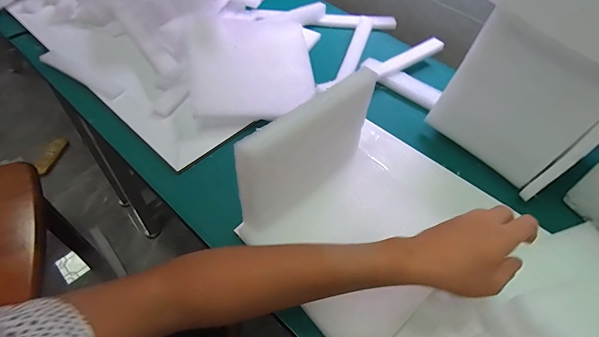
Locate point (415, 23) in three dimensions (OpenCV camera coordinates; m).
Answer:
(0.332, -0.418, 1.015)

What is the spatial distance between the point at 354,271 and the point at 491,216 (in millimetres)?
144

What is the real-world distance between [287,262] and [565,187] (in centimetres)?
46.8

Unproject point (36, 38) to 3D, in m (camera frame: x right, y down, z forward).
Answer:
(-0.555, -0.275, 0.747)

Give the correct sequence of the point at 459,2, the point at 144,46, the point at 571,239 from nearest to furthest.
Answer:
1. the point at 571,239
2. the point at 144,46
3. the point at 459,2

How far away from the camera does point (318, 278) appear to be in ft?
1.039

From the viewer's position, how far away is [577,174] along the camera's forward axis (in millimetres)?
513

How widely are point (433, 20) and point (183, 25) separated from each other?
0.704 metres

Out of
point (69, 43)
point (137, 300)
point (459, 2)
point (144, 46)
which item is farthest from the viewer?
point (459, 2)

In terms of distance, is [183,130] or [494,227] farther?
[183,130]

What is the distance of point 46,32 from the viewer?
73.4 cm

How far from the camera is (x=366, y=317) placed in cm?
38.5

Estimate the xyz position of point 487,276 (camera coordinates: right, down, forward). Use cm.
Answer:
(16.6, 9.5, 31.1)

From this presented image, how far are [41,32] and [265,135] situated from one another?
66.9 centimetres

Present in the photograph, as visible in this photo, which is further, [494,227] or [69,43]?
[69,43]

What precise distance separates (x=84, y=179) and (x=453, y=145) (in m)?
1.429

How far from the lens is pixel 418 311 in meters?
0.404

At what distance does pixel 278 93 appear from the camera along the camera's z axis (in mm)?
608

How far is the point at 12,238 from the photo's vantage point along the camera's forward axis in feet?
2.639

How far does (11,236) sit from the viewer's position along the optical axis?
0.808m

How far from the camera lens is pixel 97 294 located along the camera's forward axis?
0.939 feet

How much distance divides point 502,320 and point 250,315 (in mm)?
268

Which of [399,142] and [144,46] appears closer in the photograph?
[399,142]
